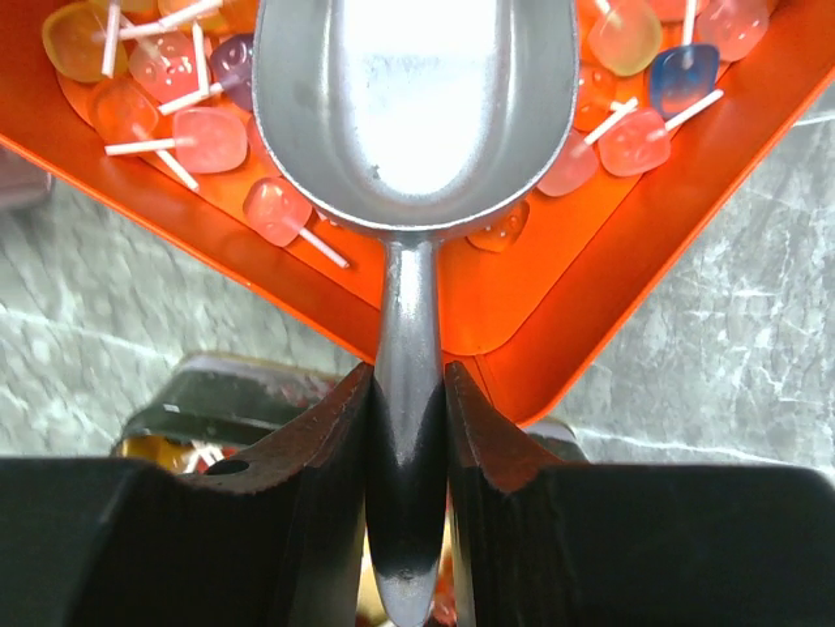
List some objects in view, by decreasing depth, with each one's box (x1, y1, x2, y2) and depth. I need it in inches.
- orange bin: [0, 0, 835, 423]; 7.7 in
- lollipop: [467, 201, 530, 253]; 7.2 in
- lollipop: [538, 98, 638, 197]; 6.9 in
- lollipop: [599, 89, 724, 176]; 6.9 in
- lollipop: [244, 178, 348, 268]; 6.8 in
- lollipop: [573, 61, 617, 132]; 6.6 in
- lollipop: [648, 0, 719, 119]; 6.6 in
- lollipop: [247, 116, 282, 176]; 6.5 in
- lollipop: [588, 0, 661, 76]; 6.5 in
- lollipop: [697, 0, 770, 61]; 6.4 in
- lollipop: [106, 107, 248, 174]; 6.4 in
- lollipop: [89, 77, 198, 189]; 6.2 in
- lollipop: [159, 34, 253, 115]; 6.1 in
- lollipop: [129, 31, 198, 102]; 6.0 in
- lollipop: [42, 3, 128, 84]; 5.9 in

